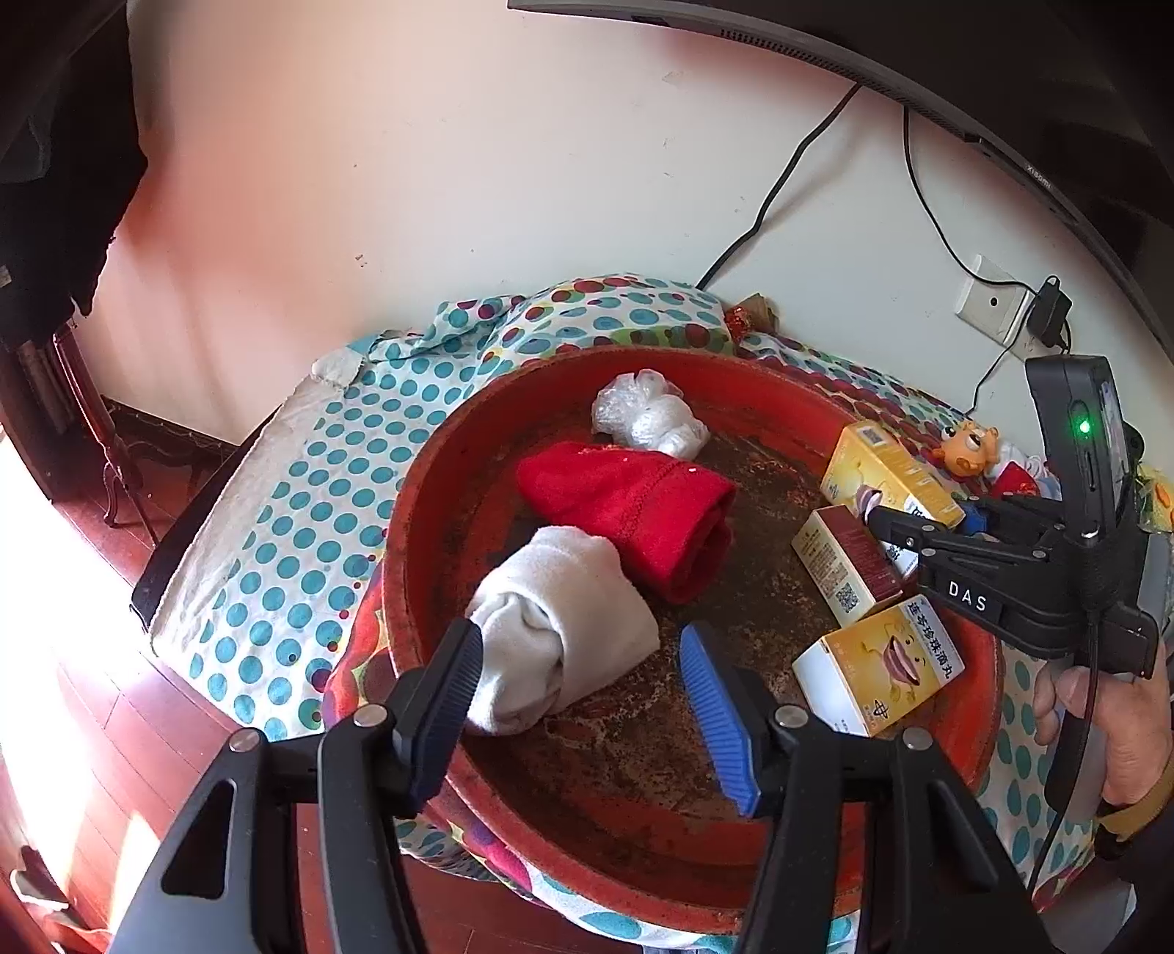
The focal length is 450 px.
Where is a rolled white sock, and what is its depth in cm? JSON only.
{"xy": [558, 624], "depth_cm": 13.5}
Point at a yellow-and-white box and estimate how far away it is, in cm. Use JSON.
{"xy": [881, 668], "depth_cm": 15.3}
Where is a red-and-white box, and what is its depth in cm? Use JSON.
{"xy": [844, 566], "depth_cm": 19.5}
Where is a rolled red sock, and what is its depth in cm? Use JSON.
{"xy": [639, 514], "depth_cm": 17.4}
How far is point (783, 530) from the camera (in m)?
0.241
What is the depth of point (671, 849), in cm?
12.7
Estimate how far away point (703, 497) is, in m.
0.167
